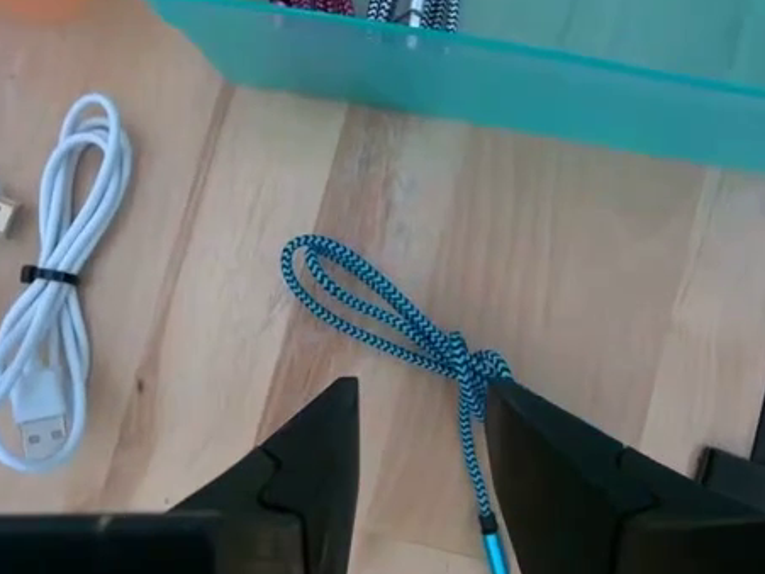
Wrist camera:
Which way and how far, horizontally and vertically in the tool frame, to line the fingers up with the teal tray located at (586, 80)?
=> Shift 1.9 inches to the right and 2.4 inches up.
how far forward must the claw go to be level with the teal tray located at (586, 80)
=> It's 2.6 inches.
